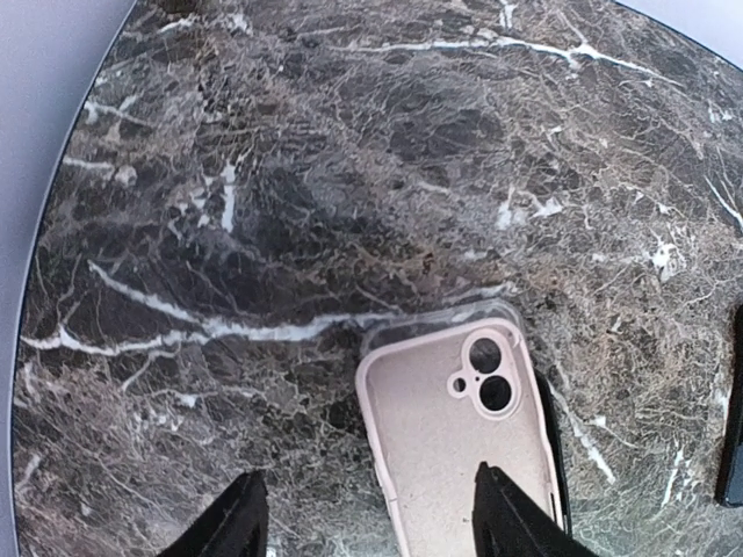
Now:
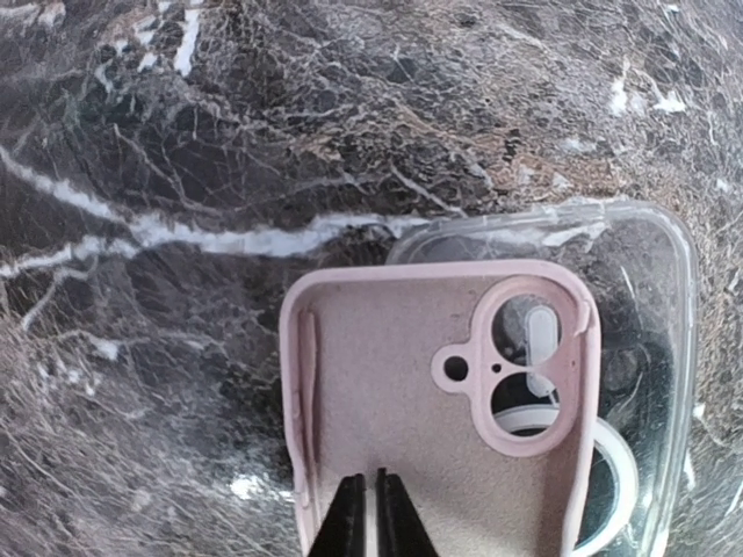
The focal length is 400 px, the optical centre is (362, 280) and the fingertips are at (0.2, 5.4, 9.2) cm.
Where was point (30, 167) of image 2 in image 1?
[126, 284]
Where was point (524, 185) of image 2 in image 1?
[436, 287]
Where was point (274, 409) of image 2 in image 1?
[296, 430]
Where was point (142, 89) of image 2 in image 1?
[202, 240]
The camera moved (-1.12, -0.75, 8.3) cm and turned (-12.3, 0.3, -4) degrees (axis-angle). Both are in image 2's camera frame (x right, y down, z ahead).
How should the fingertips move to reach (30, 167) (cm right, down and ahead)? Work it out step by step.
Same point in image 1: (126, 284)
Lens distortion: too large to triangulate
Depth ≈ 10.3 cm
Right of the camera ≈ -11.7 cm
Down from the camera ≈ -4.0 cm
From the fingertips = (right, down, depth) - fingertips = (-11.7, -4.0, 10.3) - (0.2, 5.4, 9.2) = (-11.9, -9.4, 1.1) cm
Between the fingers? no
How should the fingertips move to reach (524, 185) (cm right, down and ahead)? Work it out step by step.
Same point in image 1: (436, 287)
Lens distortion: too large to triangulate
Depth ≈ 11.0 cm
Right of the camera ≈ 4.8 cm
Down from the camera ≈ -2.8 cm
From the fingertips = (right, down, depth) - fingertips = (4.8, -2.8, 11.0) - (0.2, 5.4, 9.2) = (4.6, -8.2, 1.8) cm
Between the fingers? no
